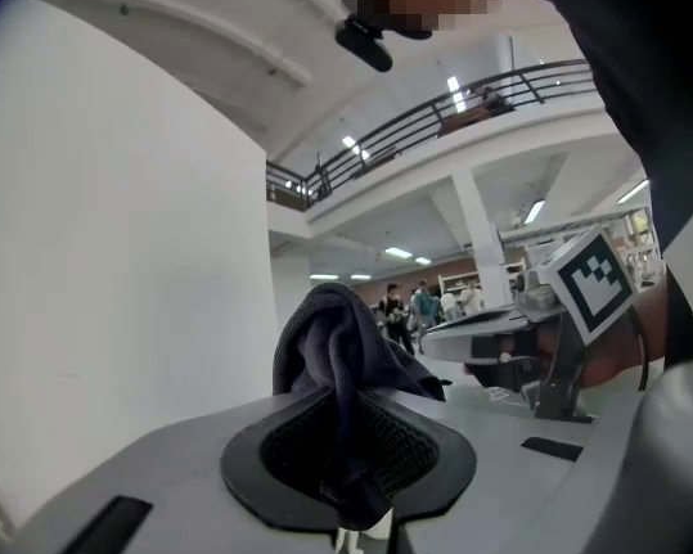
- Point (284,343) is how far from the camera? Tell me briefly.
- Maybe 105mm.
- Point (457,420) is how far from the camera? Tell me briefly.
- Maybe 58mm.
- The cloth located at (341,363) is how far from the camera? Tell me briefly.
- Maybe 93mm.
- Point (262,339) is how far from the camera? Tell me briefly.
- Maybe 749mm.
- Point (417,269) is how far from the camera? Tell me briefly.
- Maybe 4155mm.
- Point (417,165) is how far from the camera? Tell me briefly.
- Maybe 2161mm.
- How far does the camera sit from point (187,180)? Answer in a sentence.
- It's about 617mm away.
